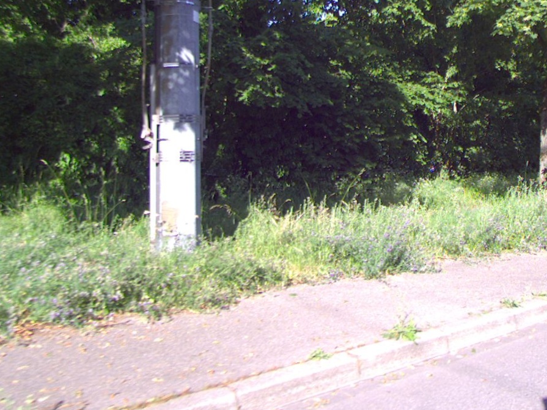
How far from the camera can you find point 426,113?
18.3 meters

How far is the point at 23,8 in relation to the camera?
501 inches

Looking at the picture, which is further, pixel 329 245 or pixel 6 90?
pixel 6 90

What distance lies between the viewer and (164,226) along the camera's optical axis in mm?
6323

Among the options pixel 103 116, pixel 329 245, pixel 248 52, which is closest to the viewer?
pixel 329 245

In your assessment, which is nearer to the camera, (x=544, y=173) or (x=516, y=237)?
(x=516, y=237)

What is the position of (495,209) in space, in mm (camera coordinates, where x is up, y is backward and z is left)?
(-66, -9839, -3666)

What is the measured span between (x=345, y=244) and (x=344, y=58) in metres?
7.45

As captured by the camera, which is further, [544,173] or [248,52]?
[544,173]

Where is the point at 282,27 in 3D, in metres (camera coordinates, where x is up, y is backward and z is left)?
(3.46, -12.04, -0.18)

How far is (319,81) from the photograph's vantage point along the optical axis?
12480 mm

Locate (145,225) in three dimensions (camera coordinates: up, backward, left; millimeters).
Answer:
(-212, -6743, 1384)

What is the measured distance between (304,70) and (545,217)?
4.82 m

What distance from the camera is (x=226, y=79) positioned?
10996mm

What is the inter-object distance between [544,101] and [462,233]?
5650 mm

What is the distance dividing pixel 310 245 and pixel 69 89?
22.6 ft

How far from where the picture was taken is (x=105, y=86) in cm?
1118

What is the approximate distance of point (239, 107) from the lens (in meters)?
12.7

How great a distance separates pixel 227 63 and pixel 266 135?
2.37 meters

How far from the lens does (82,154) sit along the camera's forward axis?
38.3ft

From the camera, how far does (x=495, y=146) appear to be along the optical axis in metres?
17.3

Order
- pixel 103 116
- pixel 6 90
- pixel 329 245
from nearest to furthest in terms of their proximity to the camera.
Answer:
pixel 329 245 → pixel 103 116 → pixel 6 90

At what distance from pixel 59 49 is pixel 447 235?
8914 mm
